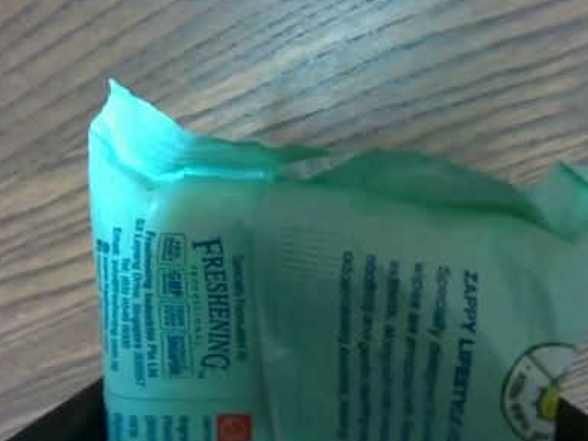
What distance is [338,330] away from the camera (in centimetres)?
6.4

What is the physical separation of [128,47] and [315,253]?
14.1 cm

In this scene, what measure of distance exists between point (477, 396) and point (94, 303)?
0.165 m

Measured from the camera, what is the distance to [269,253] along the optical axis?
0.063 meters

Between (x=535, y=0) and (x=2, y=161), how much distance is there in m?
0.194

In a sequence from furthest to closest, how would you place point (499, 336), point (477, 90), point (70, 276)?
point (70, 276) > point (477, 90) > point (499, 336)

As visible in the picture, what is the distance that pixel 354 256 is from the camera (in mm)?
61

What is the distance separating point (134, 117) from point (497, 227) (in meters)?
0.051

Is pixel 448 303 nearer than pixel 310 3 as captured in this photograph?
Yes

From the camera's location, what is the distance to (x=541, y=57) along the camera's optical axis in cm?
15.3

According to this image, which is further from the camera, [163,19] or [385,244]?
[163,19]

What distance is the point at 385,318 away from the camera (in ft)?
0.202

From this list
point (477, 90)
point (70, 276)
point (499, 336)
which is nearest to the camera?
point (499, 336)

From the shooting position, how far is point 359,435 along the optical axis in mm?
66

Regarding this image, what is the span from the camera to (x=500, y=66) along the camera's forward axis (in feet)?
0.511

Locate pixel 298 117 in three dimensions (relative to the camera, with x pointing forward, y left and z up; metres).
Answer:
(0.169, -0.002, 0.035)

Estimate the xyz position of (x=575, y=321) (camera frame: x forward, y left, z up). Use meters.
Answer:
(0.060, -0.035, -0.013)

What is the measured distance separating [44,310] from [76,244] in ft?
0.101

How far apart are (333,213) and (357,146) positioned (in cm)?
10.9

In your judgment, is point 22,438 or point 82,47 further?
point 82,47

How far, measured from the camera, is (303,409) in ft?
0.220

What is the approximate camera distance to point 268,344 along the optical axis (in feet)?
0.218

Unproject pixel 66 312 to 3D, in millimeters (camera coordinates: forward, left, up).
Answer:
(195, 87, -35)
